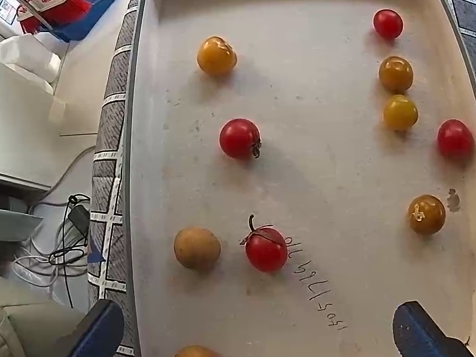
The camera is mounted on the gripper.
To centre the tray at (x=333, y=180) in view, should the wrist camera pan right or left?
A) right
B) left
A) right

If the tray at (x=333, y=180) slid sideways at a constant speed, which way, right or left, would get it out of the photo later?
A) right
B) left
B) left

